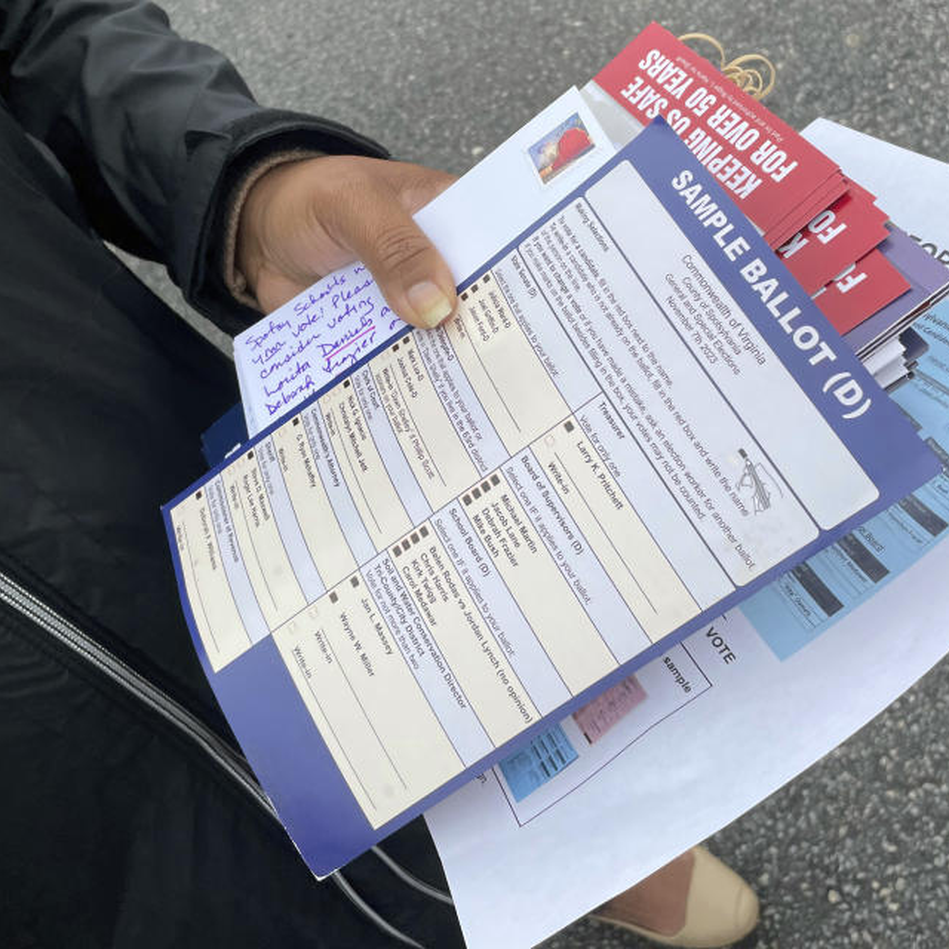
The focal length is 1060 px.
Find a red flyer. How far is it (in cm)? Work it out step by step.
Position in the image: (724, 131)
Edges: (623, 51), (822, 208)
Apparent span = √((822 - 623)² + (208 - 51)²) = 253 px
Actual span ≈ 9.5 cm
Distance from the camera = focal length × actual span / apparent span = 1060 × 9.5 / 253 = 39.8 cm
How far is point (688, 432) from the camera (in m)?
0.346
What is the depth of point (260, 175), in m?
0.482
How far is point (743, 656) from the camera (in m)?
0.379
